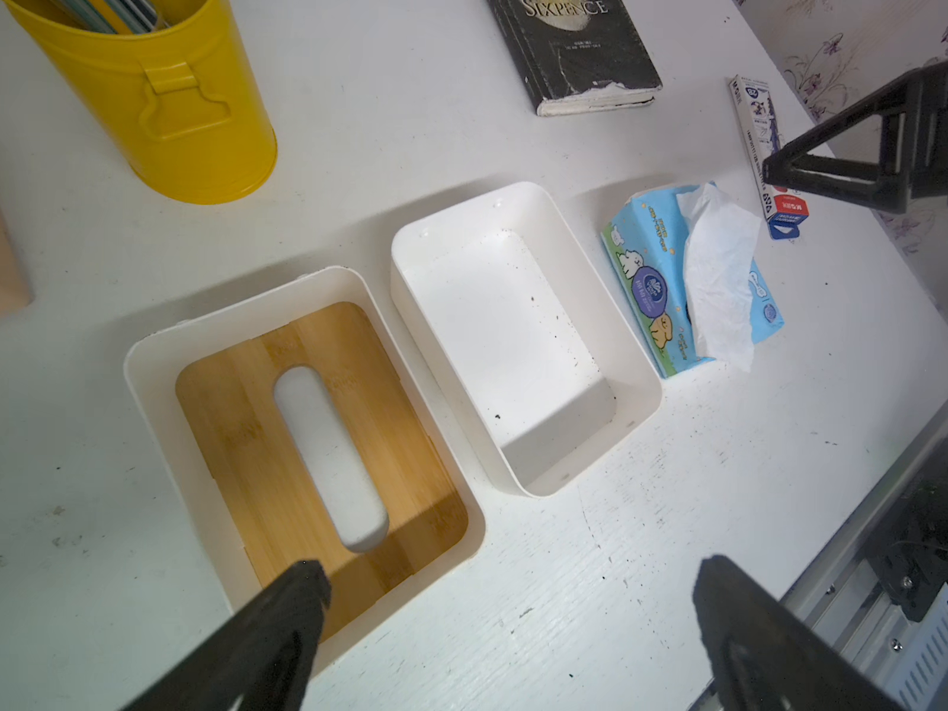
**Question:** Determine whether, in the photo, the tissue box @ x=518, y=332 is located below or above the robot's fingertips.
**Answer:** Above.

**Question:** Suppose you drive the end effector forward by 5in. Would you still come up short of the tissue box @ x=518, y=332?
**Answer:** Yes.

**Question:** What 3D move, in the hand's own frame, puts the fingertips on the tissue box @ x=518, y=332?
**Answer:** 0.2in right, 1.7in down and 8.9in forward.

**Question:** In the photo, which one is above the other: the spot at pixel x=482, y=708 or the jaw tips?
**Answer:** The jaw tips.

